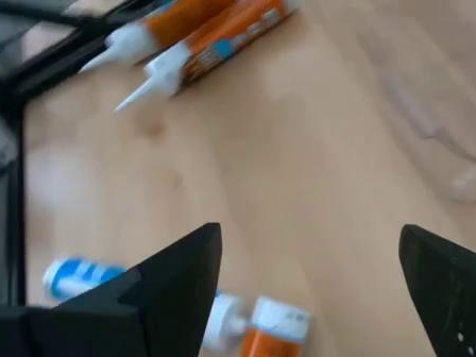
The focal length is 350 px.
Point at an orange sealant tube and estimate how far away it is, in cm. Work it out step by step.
Position in the image: (281, 322)
Edge pixels: (244, 338), (300, 353)
Apparent size = √((300 − 244)² + (353 − 338)²) = 58 px
Actual size ≈ 4.4 cm
Depth = focal length × actual size / apparent size = 350 × 4.4 / 58 = 26.6 cm
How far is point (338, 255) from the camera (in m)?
0.317
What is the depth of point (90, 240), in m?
0.418
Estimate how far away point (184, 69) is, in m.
0.436
